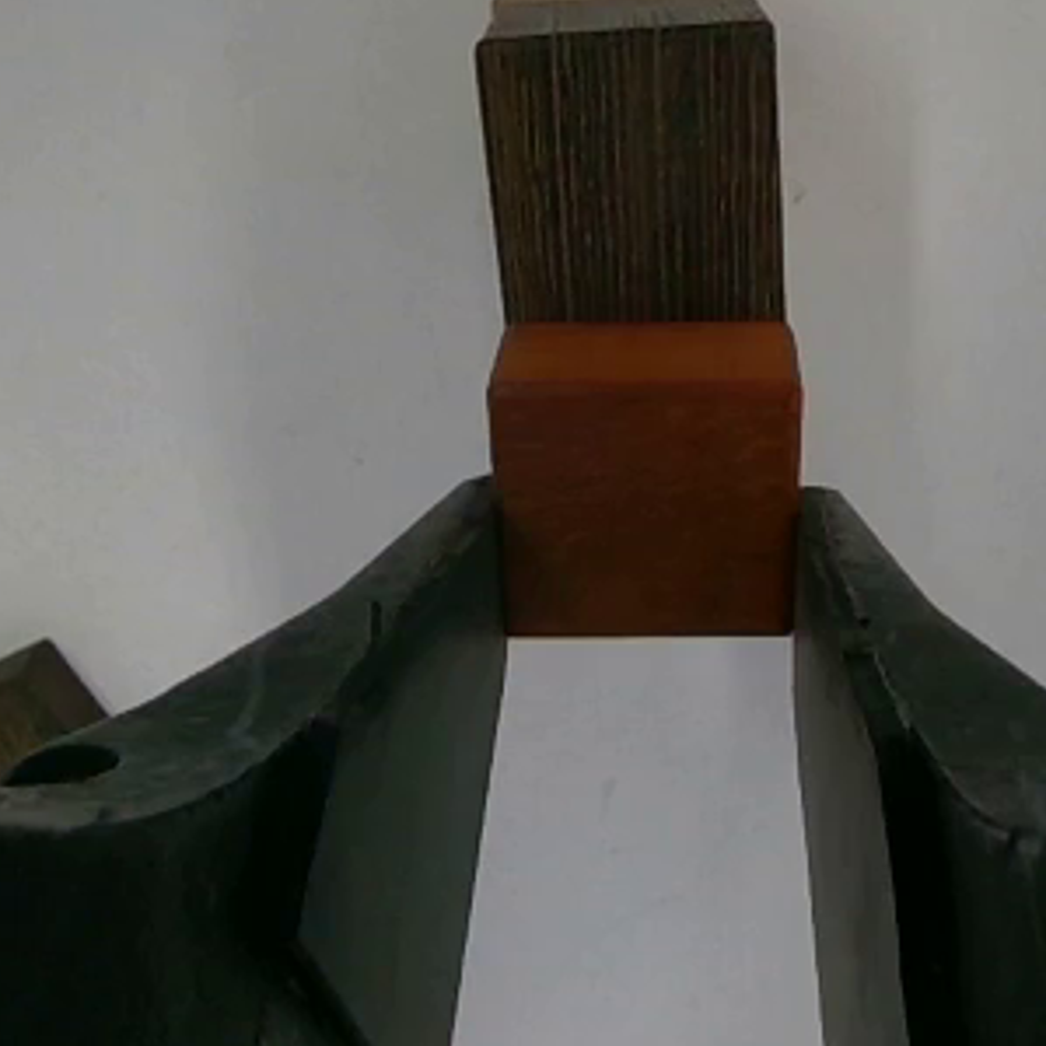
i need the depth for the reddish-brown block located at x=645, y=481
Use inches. It's about 5.2 inches away.
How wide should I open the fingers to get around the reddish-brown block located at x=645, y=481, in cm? My estimate is 2.9 centimeters.
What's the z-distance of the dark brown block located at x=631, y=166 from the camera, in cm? 13.7 centimeters from the camera.
